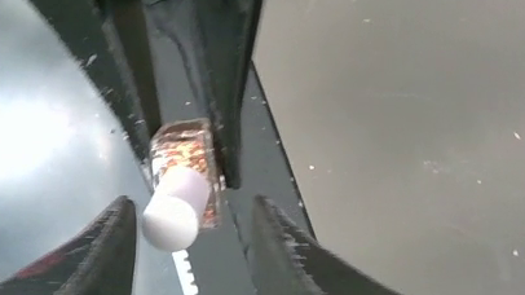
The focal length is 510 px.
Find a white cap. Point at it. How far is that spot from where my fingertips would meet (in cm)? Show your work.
Where the fingertips would meet: pixel (195, 206), depth: about 14.9 cm
White cap: pixel (172, 218), depth: about 13.2 cm
Ahead = object depth - fingertip depth = 13.2 - 14.9 = -1.7 cm
Right of the fingertips: about -0.5 cm
Down from the fingertips: about 0.1 cm
Distance = sqrt(ahead^2 + right^2 + down^2) = sqrt((-1.7)^2 + (-0.5)^2 + 0.1^2) = 1.8 cm
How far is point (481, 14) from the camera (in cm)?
38.5
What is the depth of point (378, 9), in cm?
41.7
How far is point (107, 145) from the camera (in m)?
0.506
